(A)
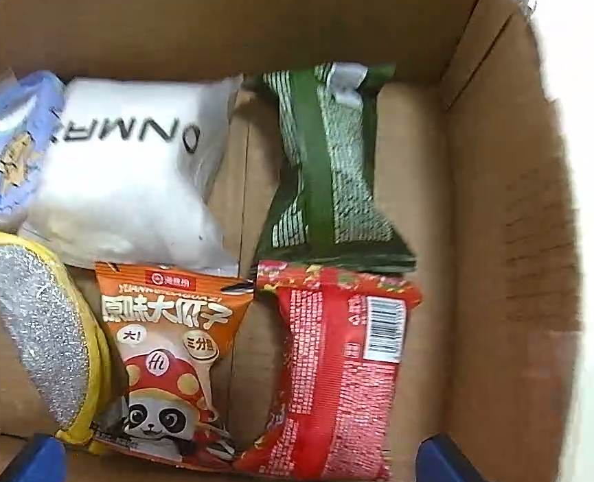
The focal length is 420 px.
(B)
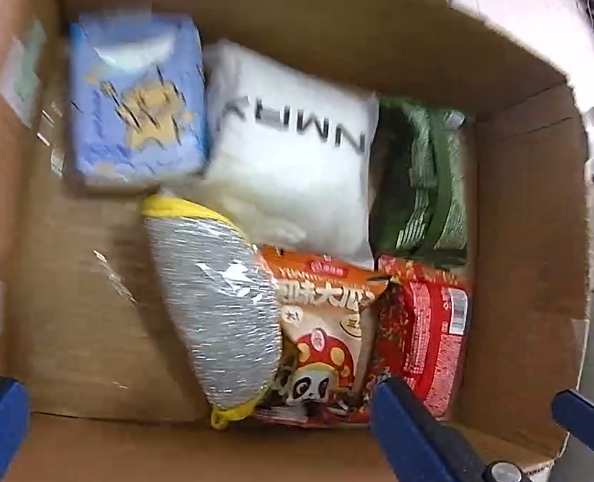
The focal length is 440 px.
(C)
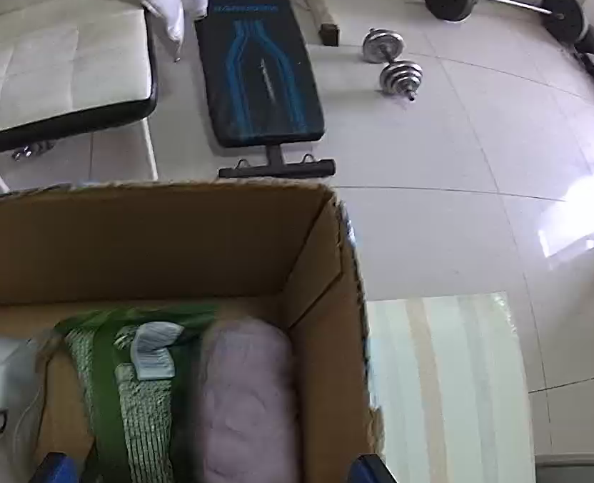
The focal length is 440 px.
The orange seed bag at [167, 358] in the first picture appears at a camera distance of 182mm.
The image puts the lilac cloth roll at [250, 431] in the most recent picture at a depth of 171mm.
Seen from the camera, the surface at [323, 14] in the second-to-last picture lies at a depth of 243mm.
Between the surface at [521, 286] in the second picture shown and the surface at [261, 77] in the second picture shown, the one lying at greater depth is the surface at [521, 286] in the second picture shown.
